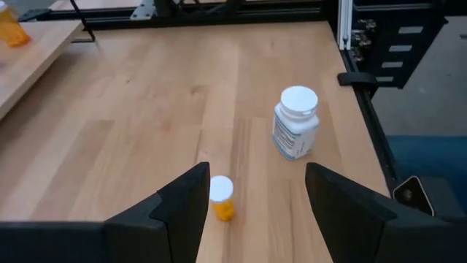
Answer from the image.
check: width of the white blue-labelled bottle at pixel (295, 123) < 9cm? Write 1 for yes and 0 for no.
1
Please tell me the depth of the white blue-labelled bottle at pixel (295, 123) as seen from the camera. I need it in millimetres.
~255mm
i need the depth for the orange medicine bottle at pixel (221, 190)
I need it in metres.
~0.216m
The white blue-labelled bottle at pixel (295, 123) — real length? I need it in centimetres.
~9.0cm
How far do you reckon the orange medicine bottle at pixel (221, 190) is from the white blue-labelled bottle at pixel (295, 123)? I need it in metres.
~0.107m
